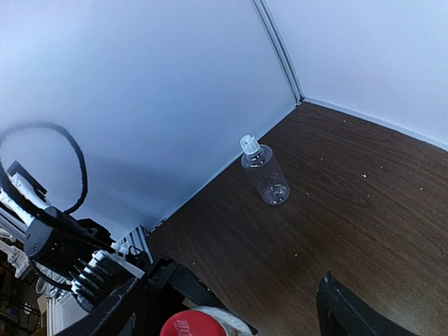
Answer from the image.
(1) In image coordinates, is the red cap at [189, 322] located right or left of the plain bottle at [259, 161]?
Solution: left
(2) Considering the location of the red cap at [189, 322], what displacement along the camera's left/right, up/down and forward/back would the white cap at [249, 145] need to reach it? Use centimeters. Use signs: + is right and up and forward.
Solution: (-5.9, -11.1, -36.0)
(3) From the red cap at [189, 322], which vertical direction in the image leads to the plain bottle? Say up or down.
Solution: up
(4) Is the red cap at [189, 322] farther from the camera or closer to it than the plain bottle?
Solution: closer
